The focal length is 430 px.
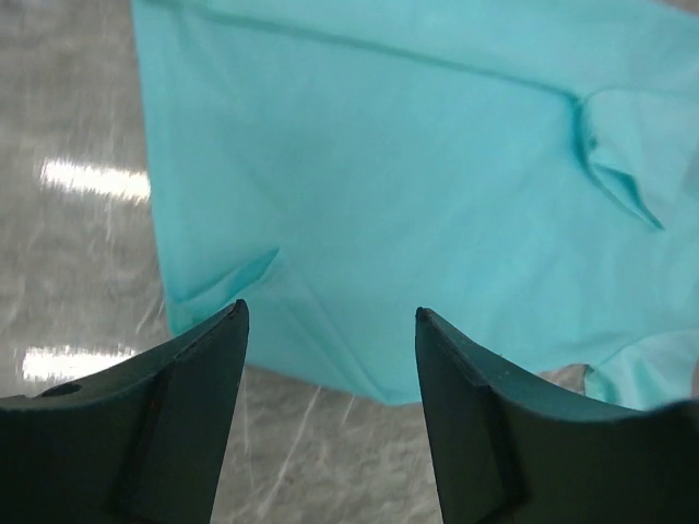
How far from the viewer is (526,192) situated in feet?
1.194

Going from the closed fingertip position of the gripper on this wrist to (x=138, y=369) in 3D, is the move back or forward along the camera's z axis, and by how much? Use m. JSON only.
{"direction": "back", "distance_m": 0.061}

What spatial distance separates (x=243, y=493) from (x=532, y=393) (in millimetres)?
285

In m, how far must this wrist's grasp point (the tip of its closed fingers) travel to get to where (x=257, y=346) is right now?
0.158

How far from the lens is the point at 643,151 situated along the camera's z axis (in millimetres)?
422

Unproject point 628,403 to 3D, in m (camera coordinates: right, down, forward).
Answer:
(0.290, 0.144, 0.437)

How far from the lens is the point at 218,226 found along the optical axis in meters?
0.278

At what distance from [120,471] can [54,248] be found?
22.7 cm

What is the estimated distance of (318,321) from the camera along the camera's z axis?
0.307 metres

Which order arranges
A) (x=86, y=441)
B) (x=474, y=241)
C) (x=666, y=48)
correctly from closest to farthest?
(x=86, y=441) < (x=474, y=241) < (x=666, y=48)

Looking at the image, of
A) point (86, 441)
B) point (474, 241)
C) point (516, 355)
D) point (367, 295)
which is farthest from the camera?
point (516, 355)

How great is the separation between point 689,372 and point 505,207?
0.324 m

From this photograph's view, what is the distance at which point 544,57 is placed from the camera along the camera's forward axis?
36.8 centimetres

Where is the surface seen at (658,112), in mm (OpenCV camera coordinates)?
(312, -153, 425)

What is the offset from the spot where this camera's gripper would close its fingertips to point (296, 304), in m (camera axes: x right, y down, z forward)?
(-0.030, 0.010, 0.151)

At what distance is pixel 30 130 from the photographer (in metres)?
0.241

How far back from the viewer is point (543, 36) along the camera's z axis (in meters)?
0.366

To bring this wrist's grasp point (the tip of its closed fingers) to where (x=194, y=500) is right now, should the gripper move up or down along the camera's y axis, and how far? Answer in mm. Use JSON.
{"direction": "down", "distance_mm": 41}

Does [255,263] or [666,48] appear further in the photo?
[666,48]

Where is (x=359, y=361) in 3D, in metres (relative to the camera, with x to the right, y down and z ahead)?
(0.009, 0.073, 0.322)

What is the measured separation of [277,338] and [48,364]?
0.138 metres

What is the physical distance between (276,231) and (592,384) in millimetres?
346

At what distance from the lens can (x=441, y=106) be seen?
33.5cm

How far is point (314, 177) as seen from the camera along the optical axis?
30.0 cm

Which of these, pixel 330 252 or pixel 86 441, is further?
pixel 330 252

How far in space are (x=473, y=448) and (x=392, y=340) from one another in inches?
9.66

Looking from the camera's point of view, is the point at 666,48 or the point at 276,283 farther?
the point at 666,48
